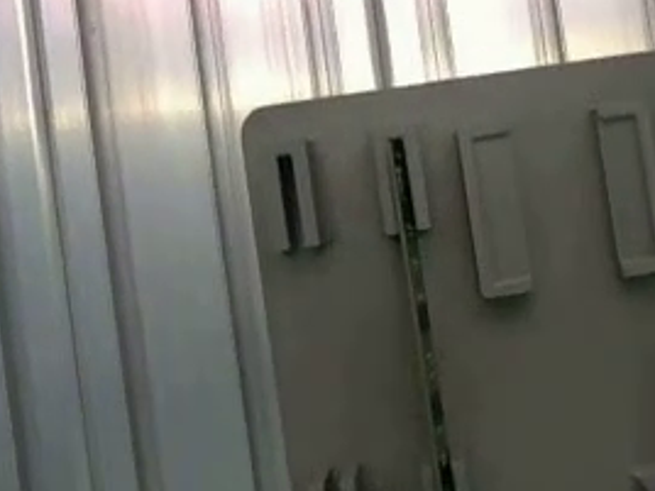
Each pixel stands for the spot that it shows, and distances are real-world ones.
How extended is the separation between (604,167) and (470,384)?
3.40 inches

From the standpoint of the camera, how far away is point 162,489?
0.349 meters

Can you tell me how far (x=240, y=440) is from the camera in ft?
1.134

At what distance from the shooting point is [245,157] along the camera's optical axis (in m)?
0.334

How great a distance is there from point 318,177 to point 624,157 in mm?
103

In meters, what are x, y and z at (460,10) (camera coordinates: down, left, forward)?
(-0.083, -0.047, 0.334)

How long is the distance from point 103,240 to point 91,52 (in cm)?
6.7

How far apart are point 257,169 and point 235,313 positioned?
0.053 metres

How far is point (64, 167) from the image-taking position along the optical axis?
34.9 cm

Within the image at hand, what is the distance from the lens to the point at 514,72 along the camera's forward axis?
326 millimetres

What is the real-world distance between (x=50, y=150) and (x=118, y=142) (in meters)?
0.024

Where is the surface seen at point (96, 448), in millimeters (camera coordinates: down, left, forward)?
(69, 78, 350)

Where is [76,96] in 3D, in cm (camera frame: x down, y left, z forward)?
(-5.3, 8.7, 34.7)

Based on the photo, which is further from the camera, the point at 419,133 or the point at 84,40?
the point at 84,40

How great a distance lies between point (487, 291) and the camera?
31.8 cm

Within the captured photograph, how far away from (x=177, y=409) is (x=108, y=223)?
0.069 meters

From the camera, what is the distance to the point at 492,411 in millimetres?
330

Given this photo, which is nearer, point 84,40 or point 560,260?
point 560,260

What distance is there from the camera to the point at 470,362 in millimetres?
330

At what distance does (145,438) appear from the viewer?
0.349 m
